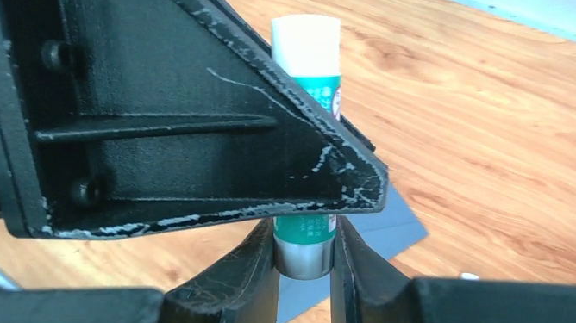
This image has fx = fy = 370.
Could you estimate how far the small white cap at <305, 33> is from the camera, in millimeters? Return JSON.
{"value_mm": 89}
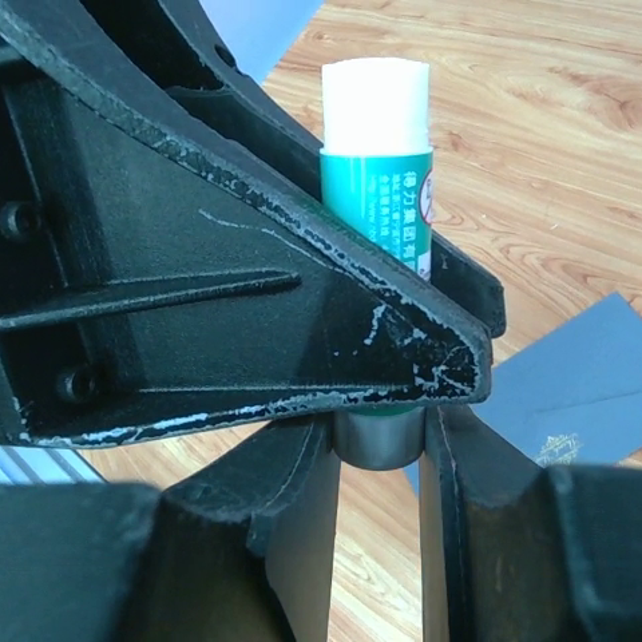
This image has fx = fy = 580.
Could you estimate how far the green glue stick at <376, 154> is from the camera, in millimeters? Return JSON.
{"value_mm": 92}
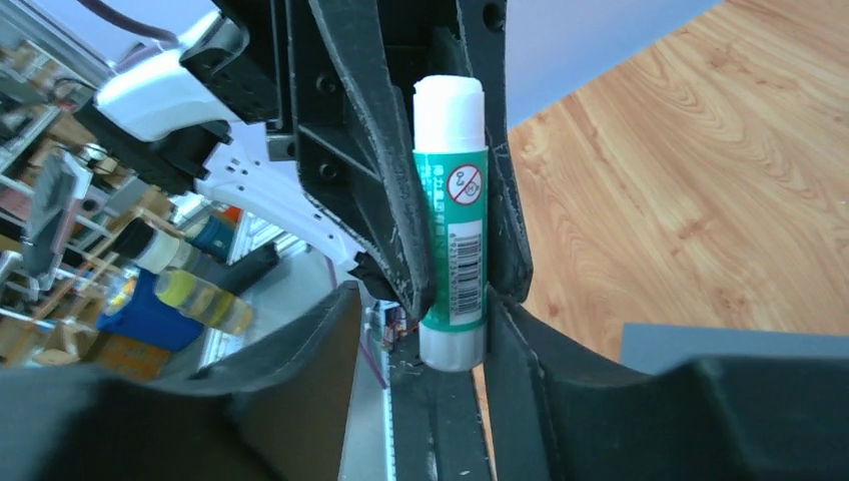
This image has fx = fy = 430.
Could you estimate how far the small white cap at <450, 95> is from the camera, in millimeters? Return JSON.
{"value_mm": 97}
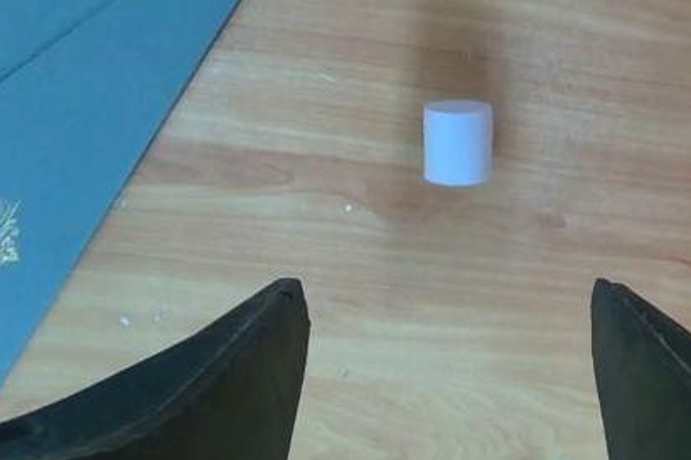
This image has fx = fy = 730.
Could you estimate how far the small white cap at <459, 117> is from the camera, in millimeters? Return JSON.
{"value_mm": 199}
